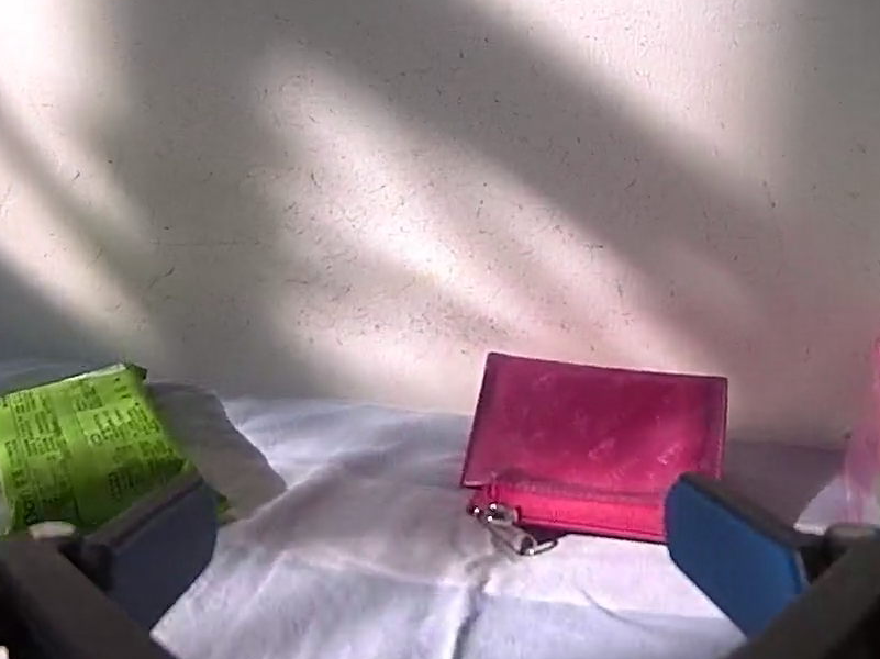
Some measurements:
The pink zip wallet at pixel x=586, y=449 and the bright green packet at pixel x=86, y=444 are 0.198 metres apart.
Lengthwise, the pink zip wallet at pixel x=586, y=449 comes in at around 0.097 metres.
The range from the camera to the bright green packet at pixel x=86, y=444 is 0.303 metres.
